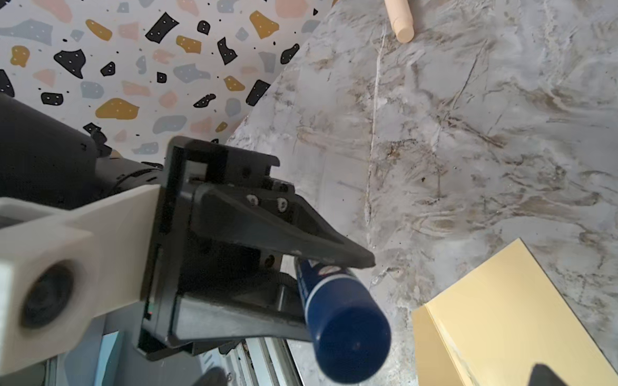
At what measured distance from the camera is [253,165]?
206 mm

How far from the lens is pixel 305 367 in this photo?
42.1 centimetres

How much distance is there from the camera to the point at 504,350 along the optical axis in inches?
10.94

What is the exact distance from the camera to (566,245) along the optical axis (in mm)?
269

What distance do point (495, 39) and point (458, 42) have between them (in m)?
0.05

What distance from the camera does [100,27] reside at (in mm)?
624

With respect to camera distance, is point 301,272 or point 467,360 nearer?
point 301,272

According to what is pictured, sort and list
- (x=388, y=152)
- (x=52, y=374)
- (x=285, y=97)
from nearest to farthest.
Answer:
(x=388, y=152) < (x=285, y=97) < (x=52, y=374)

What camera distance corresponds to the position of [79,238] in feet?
0.42

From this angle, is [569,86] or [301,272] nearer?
[301,272]

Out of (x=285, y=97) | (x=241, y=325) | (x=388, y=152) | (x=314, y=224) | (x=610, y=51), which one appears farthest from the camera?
(x=285, y=97)

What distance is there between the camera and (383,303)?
376mm

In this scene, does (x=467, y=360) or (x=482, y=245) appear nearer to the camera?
(x=467, y=360)

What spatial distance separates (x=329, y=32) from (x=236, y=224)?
1.757 ft

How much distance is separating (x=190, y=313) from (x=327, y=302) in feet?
0.26

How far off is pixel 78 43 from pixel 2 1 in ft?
0.29

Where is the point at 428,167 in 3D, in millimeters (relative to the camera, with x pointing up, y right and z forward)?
(28, 138, 390)

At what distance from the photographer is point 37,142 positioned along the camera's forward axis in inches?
7.92

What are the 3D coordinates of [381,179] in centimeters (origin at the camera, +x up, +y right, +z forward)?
(1.5, 9.3, 43.2)

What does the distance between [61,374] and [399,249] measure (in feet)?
2.55

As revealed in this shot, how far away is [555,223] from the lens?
0.28 m

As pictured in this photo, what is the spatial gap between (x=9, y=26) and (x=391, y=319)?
0.65 metres

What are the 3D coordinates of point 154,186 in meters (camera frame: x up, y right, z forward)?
(0.003, -0.070, 0.187)
